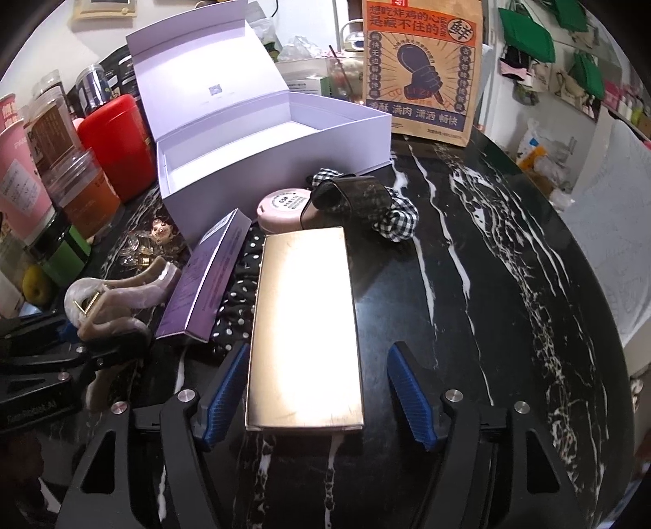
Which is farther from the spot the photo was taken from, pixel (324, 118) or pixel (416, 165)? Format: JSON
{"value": "pixel (324, 118)"}
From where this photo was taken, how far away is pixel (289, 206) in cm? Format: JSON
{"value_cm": 17.6}
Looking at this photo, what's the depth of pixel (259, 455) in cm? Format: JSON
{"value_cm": 10.1}
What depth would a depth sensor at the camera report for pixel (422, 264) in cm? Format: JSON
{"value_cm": 16.3}
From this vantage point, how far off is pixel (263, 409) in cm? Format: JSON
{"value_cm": 8.1}
